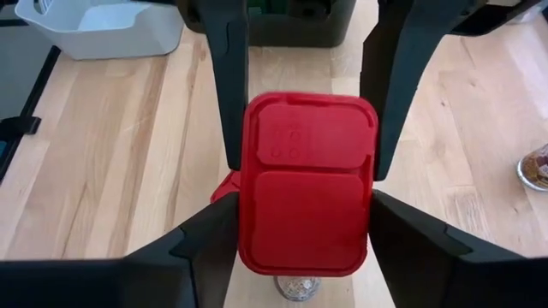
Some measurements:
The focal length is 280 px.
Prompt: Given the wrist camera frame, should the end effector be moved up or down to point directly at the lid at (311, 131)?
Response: It has to go up to point at the lid at (311, 131).

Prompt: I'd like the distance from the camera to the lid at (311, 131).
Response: 93 mm, roughly.

